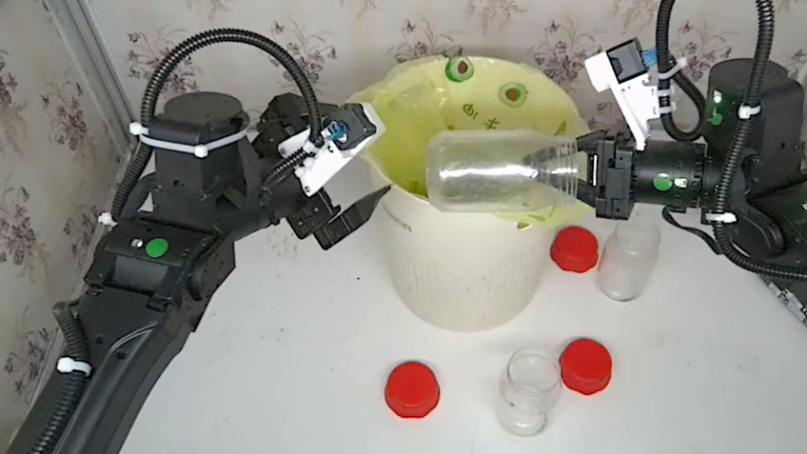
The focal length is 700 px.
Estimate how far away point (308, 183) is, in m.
0.612
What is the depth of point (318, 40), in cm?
114.0
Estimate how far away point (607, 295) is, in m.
1.021
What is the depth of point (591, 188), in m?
0.617
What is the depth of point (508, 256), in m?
0.854
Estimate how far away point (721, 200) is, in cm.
53.6
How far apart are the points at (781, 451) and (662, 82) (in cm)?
57.2
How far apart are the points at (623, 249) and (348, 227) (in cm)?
44.2
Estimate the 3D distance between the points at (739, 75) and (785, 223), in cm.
12.0
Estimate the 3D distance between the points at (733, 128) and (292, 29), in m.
0.791
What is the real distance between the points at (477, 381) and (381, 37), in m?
0.569
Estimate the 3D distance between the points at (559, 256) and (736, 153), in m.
0.540
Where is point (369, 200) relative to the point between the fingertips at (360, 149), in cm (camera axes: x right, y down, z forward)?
1.6, 5.1, -5.6
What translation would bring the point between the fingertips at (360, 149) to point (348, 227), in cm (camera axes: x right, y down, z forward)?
-0.2, 7.5, -6.5
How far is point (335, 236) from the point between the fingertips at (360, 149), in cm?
10.1
